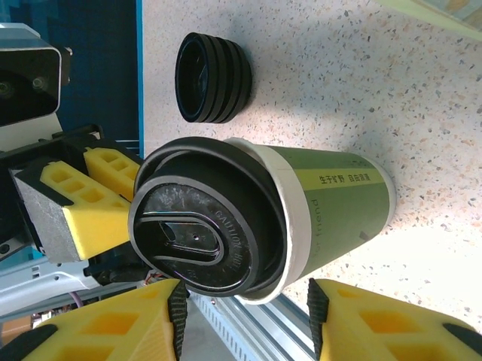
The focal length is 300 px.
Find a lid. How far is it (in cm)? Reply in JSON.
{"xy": [206, 218], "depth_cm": 12.5}
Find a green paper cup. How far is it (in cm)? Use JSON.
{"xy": [337, 195], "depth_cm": 15.1}
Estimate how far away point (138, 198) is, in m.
0.137
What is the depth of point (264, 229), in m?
0.121
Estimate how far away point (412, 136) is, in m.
0.183
